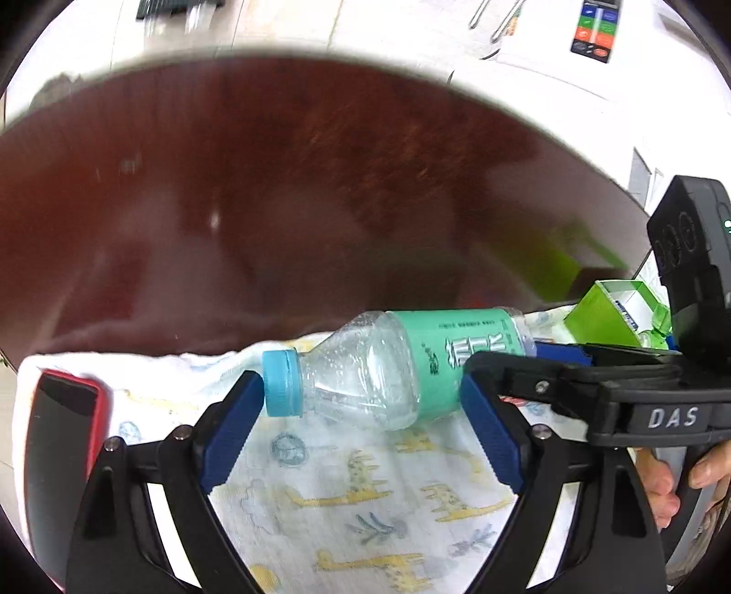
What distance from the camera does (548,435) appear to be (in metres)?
0.06

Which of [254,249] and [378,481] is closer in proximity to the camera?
[254,249]

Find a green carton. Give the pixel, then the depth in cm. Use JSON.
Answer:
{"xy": [607, 315], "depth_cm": 21.7}

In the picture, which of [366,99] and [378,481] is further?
[378,481]

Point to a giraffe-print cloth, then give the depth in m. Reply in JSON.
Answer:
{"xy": [365, 502], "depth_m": 0.123}

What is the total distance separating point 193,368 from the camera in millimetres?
123

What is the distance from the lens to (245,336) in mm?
145

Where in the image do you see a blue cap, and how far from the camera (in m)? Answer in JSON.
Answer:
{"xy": [283, 384], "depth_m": 0.110}

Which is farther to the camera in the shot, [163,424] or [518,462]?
[163,424]

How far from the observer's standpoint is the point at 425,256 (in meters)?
0.14

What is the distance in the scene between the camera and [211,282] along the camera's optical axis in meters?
0.11

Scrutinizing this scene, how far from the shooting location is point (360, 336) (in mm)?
124

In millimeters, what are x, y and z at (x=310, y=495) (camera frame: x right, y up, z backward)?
(-30, -104, -119)

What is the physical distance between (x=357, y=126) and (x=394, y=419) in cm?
11.9

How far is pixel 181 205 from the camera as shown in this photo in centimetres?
8.4

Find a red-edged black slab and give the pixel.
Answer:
[60, 438]

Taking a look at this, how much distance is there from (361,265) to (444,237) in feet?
0.15

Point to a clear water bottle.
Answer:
(365, 365)

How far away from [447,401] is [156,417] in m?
0.16

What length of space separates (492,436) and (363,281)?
0.10 metres

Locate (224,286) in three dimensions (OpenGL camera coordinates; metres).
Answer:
(-0.066, 0.006, -0.118)

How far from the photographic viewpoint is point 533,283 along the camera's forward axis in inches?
8.10
